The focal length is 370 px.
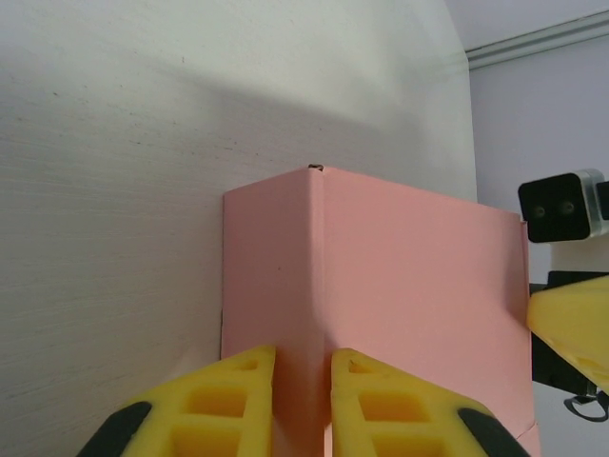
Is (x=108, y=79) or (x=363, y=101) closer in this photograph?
(x=108, y=79)

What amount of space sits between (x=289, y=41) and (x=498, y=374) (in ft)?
0.51

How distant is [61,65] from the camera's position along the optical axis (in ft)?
0.25

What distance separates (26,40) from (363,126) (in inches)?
6.80

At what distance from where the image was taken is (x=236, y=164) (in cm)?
12.2

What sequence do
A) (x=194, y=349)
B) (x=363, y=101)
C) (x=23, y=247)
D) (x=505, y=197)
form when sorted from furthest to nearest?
1. (x=505, y=197)
2. (x=363, y=101)
3. (x=194, y=349)
4. (x=23, y=247)

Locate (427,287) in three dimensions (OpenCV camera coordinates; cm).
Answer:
(3.6, 1.7, 10.5)

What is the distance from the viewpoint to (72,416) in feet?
0.25

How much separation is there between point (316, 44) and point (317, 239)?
0.424 feet

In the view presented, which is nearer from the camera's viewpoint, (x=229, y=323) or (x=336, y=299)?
(x=336, y=299)

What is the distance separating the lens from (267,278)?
91 millimetres

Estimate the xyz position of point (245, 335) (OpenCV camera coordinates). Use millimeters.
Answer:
(-14, 28, 96)

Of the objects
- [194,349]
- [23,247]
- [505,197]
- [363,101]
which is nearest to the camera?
[23,247]

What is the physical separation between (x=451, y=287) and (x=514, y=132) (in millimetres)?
648

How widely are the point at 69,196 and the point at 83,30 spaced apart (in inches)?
1.47

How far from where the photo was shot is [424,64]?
35.8 centimetres

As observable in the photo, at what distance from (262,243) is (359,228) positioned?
0.02 metres

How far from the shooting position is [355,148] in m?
0.20

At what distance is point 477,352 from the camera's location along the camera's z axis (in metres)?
0.13

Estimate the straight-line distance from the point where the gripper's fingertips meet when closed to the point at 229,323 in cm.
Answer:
2.6

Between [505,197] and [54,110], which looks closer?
[54,110]

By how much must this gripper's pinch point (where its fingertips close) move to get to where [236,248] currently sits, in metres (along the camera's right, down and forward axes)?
(-0.020, -0.029, 0.010)

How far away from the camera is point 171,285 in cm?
9.8

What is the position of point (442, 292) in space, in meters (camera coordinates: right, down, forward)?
(0.042, 0.019, 0.111)

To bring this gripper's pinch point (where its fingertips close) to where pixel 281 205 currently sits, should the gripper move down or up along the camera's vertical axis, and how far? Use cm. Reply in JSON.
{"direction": "up", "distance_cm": 4.0}

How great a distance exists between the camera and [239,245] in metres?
0.10

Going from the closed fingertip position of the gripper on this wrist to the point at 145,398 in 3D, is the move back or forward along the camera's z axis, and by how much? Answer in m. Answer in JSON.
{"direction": "back", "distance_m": 0.026}
